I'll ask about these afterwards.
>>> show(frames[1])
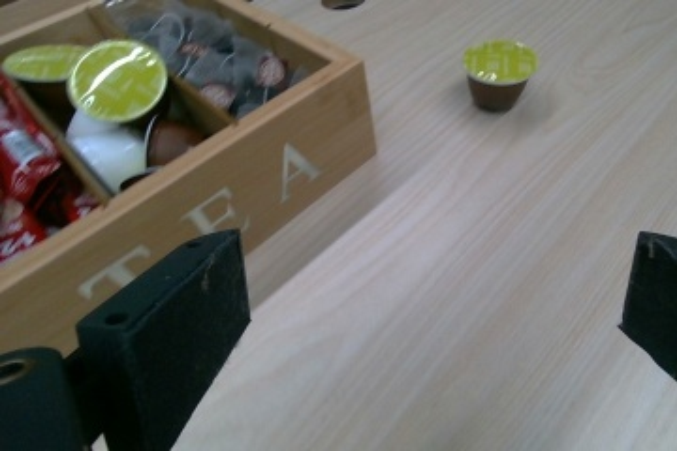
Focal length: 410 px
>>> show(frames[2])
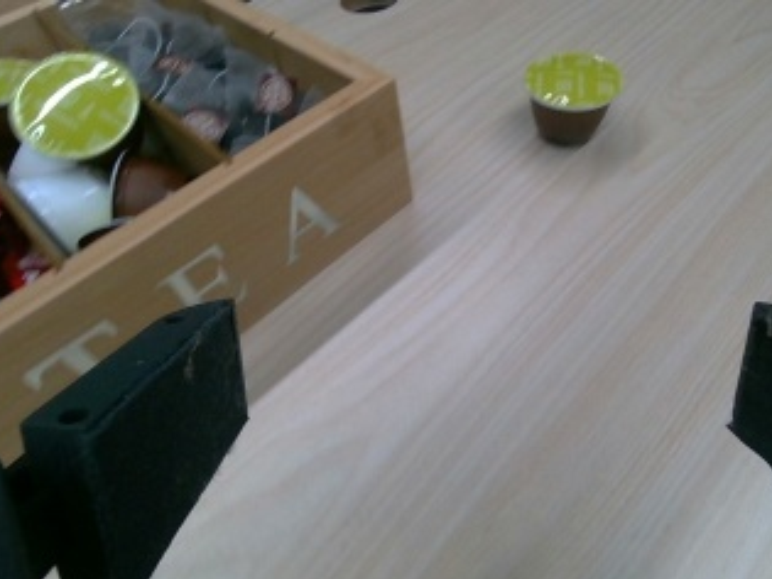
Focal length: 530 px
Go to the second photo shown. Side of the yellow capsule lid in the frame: left.
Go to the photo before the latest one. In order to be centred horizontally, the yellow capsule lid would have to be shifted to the right.
